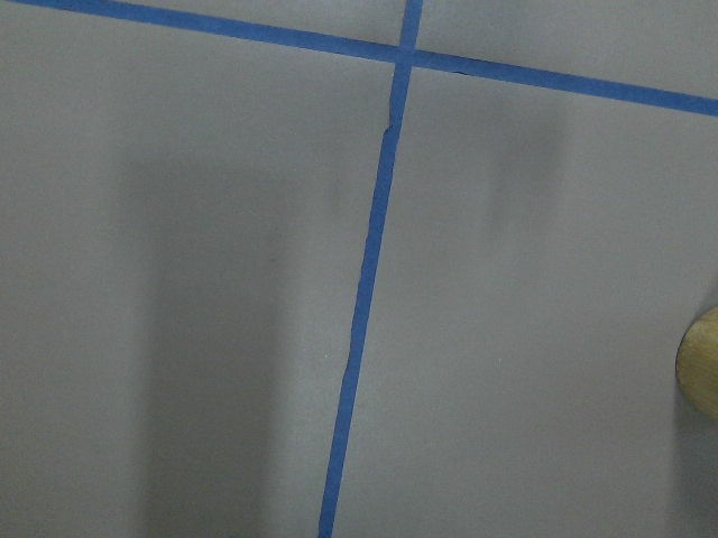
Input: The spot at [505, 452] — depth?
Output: 13.7 inches
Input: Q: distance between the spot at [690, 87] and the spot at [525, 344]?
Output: 7.5 inches
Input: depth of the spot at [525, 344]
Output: 13.3 inches
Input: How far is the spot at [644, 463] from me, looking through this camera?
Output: 13.6 inches
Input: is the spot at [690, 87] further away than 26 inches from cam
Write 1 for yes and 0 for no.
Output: 0
